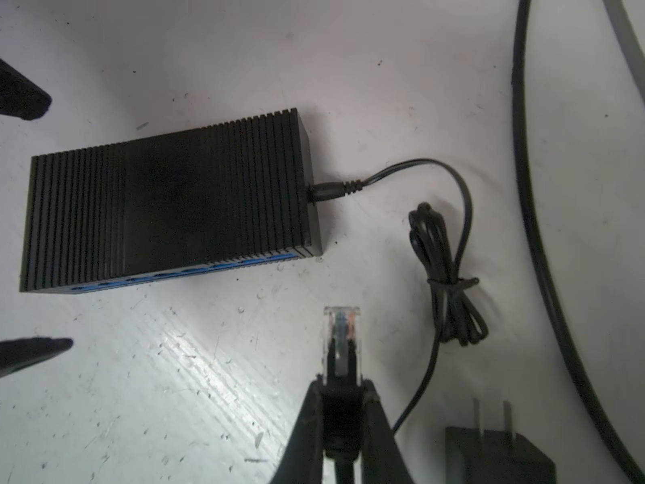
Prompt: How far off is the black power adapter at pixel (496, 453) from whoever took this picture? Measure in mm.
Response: About 104 millimeters.

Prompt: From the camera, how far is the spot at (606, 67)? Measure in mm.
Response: About 142 millimeters.

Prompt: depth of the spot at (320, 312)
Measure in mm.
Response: About 143 millimeters.

